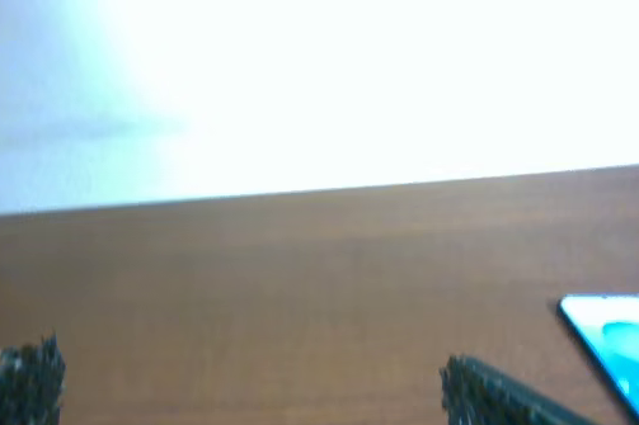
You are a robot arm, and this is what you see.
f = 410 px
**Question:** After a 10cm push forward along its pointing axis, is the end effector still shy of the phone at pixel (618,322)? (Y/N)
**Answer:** Y

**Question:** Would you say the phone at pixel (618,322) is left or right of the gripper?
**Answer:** right

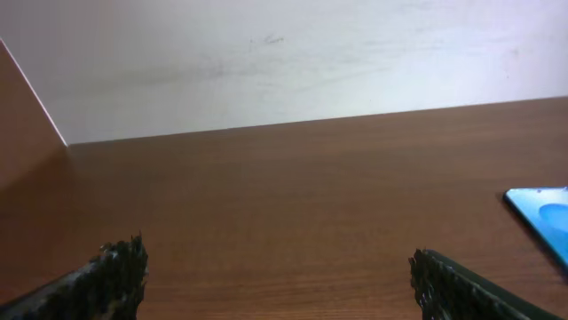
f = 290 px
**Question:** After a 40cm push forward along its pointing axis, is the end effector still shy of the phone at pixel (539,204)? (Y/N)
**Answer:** N

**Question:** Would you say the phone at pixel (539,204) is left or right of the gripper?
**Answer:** right

